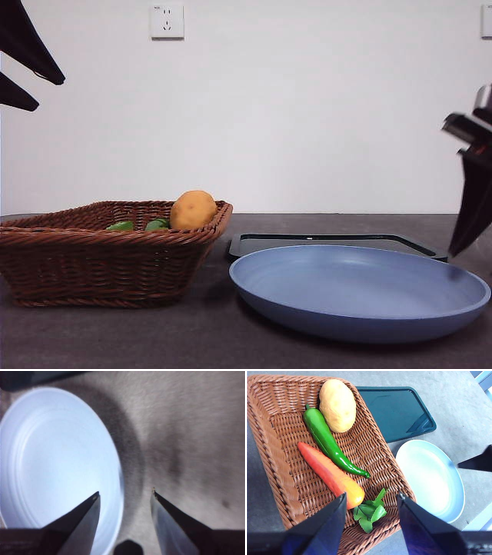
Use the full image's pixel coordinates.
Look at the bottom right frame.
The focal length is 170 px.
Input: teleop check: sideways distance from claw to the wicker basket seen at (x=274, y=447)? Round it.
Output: Roughly 14 cm to the left.
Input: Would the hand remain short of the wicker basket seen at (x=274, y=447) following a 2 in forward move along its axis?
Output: yes
